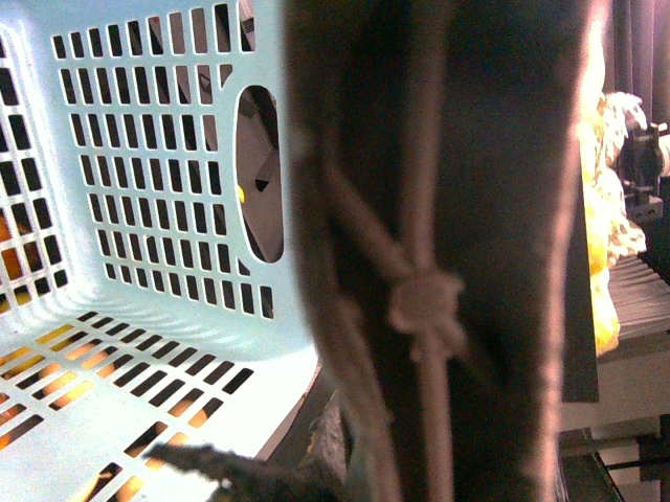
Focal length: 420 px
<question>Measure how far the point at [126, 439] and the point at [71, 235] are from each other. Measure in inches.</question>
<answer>Roughly 6.4 inches.</answer>
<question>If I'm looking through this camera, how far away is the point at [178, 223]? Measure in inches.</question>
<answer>I'd say 11.1 inches.</answer>
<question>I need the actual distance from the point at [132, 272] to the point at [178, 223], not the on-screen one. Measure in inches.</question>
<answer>My estimate is 2.5 inches.</answer>
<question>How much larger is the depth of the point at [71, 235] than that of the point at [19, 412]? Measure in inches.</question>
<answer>Approximately 2.8 inches.</answer>
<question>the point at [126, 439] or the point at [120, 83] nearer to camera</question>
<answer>Pretty sure it's the point at [126, 439].</answer>
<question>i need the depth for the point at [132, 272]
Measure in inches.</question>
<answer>That's 12.2 inches.</answer>
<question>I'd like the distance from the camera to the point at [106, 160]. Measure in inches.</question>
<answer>About 11.8 inches from the camera.</answer>
